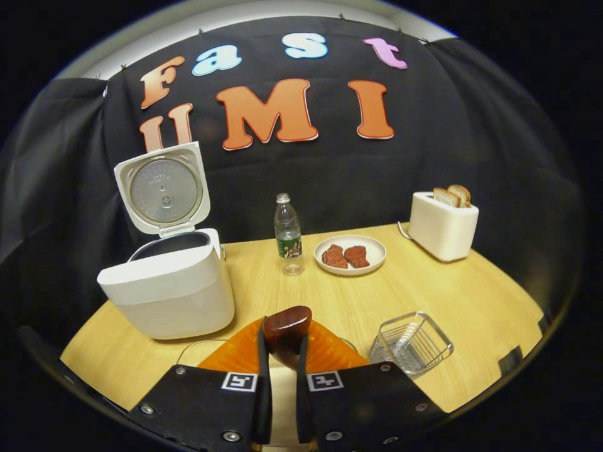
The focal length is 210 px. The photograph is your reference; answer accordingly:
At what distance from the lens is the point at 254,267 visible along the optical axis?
1.863ft

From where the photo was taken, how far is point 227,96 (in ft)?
1.97

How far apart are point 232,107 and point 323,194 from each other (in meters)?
0.53

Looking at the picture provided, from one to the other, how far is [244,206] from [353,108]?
628 millimetres

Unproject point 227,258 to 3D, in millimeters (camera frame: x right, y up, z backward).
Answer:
(-245, -123, -639)

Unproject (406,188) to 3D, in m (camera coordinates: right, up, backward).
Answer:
(0.456, 0.185, -0.778)

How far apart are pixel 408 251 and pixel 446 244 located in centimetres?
13.7

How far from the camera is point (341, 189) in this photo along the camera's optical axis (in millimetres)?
775

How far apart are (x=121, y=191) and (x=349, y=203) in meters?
0.78

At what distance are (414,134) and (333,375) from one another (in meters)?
0.94

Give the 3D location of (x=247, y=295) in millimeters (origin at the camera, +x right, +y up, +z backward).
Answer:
(-123, -184, -436)

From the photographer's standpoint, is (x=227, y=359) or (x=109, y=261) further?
(x=109, y=261)

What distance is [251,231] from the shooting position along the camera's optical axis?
826 millimetres

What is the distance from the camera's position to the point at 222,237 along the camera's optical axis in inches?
32.80

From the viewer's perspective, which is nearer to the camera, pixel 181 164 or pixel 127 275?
pixel 127 275

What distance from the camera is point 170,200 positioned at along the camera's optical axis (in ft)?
1.43

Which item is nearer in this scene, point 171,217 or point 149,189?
point 149,189

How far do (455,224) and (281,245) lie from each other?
1.459ft

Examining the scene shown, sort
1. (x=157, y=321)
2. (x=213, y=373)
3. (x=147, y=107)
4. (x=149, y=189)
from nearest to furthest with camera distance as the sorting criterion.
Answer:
1. (x=213, y=373)
2. (x=157, y=321)
3. (x=149, y=189)
4. (x=147, y=107)

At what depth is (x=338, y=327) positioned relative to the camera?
31.6cm

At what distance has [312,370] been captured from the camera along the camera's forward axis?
0.07 metres

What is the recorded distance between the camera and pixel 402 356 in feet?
0.72

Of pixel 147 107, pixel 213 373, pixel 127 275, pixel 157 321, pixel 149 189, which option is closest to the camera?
pixel 213 373
